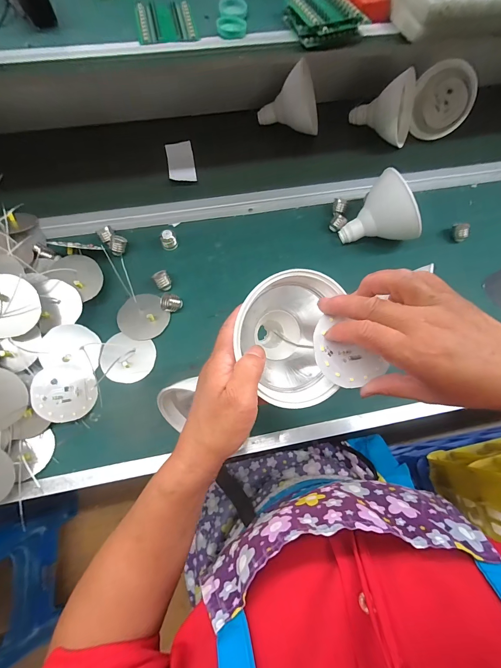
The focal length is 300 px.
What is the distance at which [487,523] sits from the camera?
22.34 inches

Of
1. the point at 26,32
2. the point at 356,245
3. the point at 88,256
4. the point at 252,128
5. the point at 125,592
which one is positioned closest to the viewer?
the point at 125,592

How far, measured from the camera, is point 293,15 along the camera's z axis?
0.699m

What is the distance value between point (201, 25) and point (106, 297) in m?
0.724

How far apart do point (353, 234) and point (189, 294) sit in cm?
28.6

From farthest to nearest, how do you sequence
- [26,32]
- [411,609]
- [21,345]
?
[26,32]
[21,345]
[411,609]

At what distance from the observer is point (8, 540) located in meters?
0.786

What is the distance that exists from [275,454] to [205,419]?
295 millimetres

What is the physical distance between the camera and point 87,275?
1.462 feet

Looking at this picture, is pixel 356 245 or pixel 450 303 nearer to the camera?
pixel 450 303

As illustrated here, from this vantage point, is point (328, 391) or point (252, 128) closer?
point (328, 391)

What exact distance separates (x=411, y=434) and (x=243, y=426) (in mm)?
1312

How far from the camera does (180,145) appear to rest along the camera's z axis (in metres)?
0.569

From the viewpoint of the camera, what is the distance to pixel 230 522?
1.386ft

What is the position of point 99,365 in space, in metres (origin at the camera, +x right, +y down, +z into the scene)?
(-0.214, 0.045, 0.423)

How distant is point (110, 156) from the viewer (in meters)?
0.562

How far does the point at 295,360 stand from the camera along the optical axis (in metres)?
0.304

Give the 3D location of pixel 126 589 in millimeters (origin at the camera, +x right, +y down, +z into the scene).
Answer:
(-90, 186, 218)

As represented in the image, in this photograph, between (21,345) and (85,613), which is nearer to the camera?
(85,613)

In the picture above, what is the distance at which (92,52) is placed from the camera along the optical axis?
65.1 centimetres

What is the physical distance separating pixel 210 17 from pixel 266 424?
94.4cm

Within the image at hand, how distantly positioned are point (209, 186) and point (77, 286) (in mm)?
291

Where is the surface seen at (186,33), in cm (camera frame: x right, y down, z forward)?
(-14.7, -68.8, 68.7)
